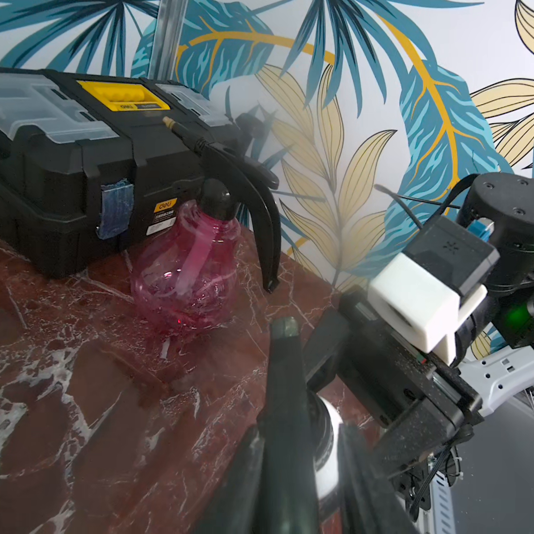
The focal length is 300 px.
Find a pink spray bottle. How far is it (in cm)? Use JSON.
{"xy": [184, 269], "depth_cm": 40.8}
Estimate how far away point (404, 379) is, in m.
0.177
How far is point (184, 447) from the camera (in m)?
0.356
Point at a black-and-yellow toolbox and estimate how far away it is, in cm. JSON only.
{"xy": [68, 167], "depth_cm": 32.6}
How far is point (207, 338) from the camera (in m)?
0.469
